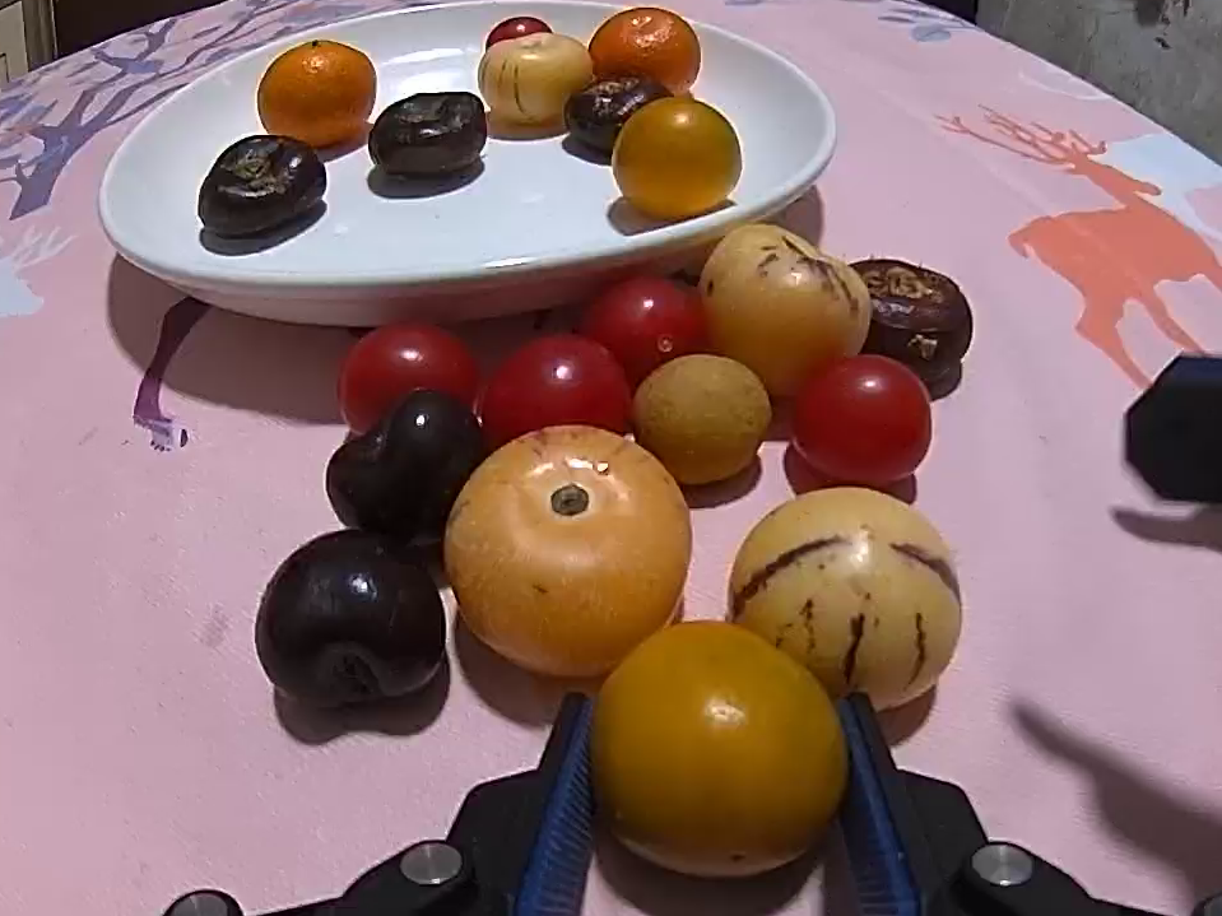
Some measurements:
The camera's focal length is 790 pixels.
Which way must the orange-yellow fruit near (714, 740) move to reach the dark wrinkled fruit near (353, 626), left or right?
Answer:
Left.
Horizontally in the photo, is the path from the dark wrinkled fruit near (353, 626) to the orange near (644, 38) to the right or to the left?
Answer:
Right.
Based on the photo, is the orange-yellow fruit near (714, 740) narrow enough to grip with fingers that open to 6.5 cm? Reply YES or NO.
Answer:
YES.
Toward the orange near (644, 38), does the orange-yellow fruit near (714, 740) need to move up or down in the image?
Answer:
Up.
